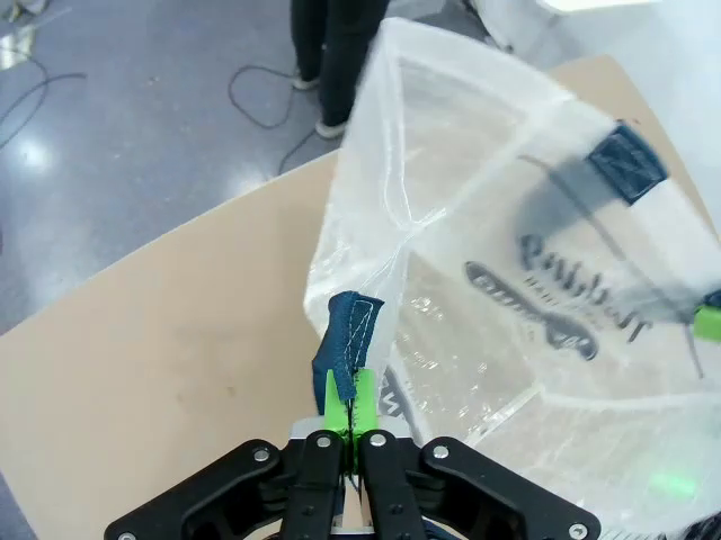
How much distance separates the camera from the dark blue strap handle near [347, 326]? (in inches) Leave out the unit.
5.8
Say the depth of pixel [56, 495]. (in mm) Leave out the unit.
360
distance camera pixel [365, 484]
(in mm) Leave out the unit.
91
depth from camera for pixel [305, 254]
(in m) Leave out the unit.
0.453
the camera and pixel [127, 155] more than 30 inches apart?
yes
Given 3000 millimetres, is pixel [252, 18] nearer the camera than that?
yes
